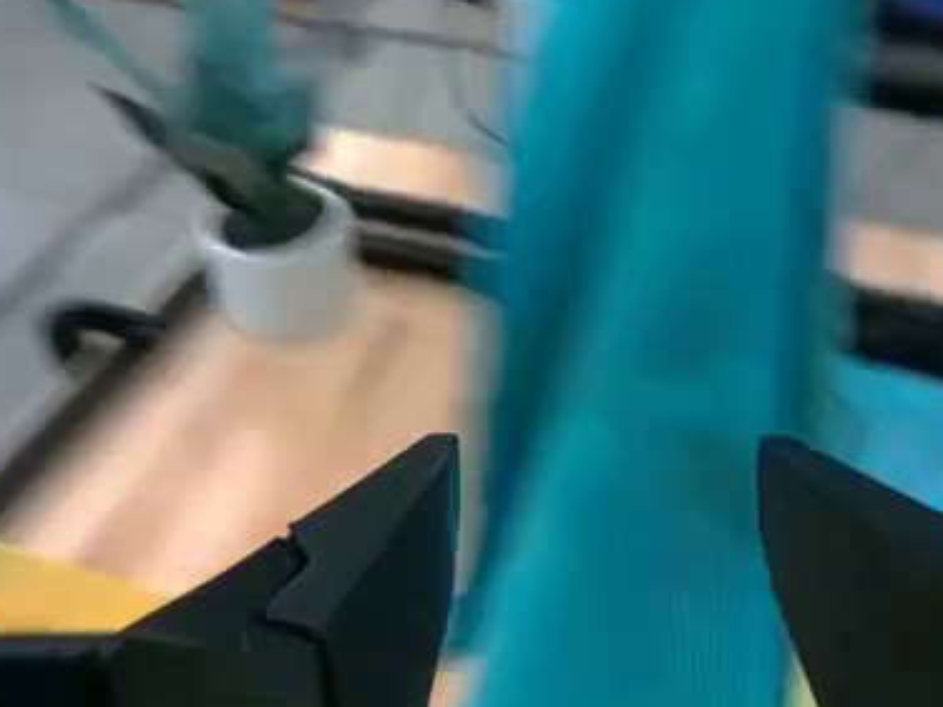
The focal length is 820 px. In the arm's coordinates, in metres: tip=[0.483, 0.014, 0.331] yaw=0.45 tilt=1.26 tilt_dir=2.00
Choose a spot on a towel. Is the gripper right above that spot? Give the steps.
Towel: pixel (670, 298)
Where the gripper would land: (584, 615)
Offset right in the picture ≈ 0.011 m
Offset up in the picture ≈ 0.030 m
Picture right, in the arm's axes = (cos(yaw), sin(yaw)) = (cos(0.45), sin(0.45)) = (0.900, 0.435)
Picture up, in the arm's axes = (-sin(yaw), cos(yaw)) = (-0.435, 0.900)
Move = offset right * picture right + offset up * picture up = 0.011 * (0.900, 0.435) + 0.030 * (-0.435, 0.900) = (-0.003, 0.032) m
Target = tip + move = (0.483, 0.014) + (-0.003, 0.032) = (0.480, 0.046) m
Distance to move = sqrt((-0.003)^2 + 0.032^2) = 0.032 m
Lined up (within 0.02 m)? 0.032 >= 0.02, so no
